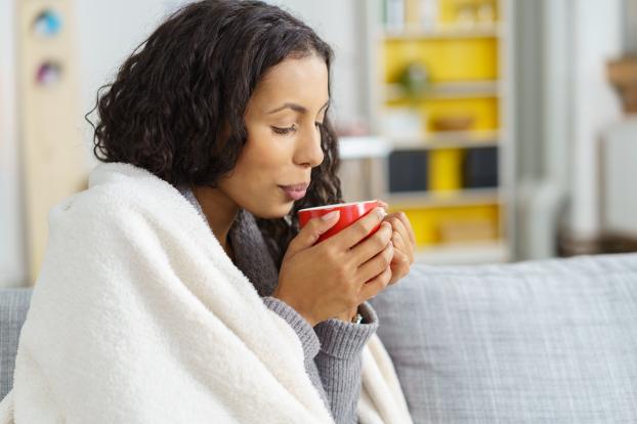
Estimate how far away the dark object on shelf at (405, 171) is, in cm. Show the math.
Opposite edges: (407, 149), (407, 192)
Actual size ≈ 27.7 cm
Size in the image = 192 − 149 = 43 px
Focal length ≈ 870 px
Depth = focal length × actual size ÷ size in the image = 870 × 27.7 ÷ 43 = 560.4 cm
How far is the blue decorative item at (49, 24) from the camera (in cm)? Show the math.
Opposite edges: (32, 23), (62, 23)
Actual size ≈ 17.6 cm
Size in the image = 62 − 32 = 30 px
Depth = focal length × actual size ÷ size in the image = 870 × 17.6 ÷ 30 = 510.4 cm
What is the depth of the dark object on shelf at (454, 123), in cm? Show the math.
Opposite edges: (429, 124), (474, 122)
Actual size ≈ 28.7 cm
Size in the image = √((474 − 429)² + (124 − 122)²) = 45 px
Depth = focal length × actual size ÷ size in the image = 870 × 28.7 ÷ 45 = 554.9 cm
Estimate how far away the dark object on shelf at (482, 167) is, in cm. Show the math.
Opposite edges: (479, 146), (479, 188)
Actual size ≈ 27.0 cm
Size in the image = 188 − 146 = 42 px
Depth = focal length × actual size ÷ size in the image = 870 × 27.0 ÷ 42 = 559.3 cm
